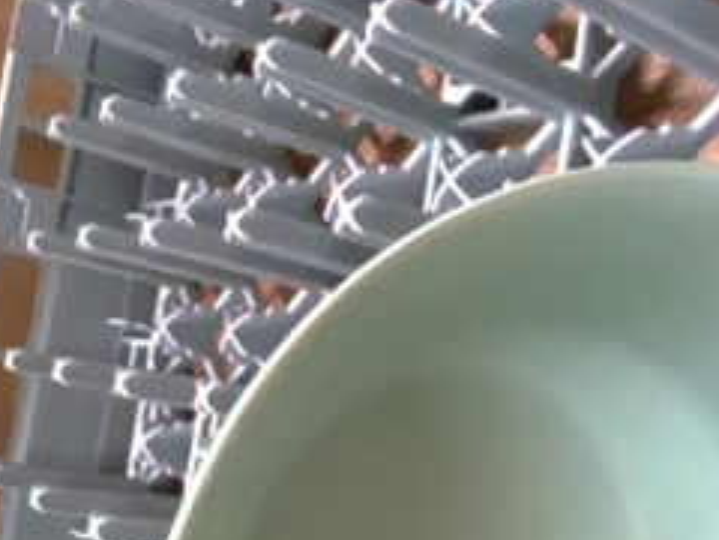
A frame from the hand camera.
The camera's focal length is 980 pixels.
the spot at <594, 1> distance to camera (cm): 22.8
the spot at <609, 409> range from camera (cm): 15.3
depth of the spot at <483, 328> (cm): 14.3
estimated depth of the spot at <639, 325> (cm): 14.7
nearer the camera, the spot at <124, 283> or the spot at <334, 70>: spot at <334, 70>
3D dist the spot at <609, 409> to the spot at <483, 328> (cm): 2.5
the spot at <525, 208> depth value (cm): 12.6
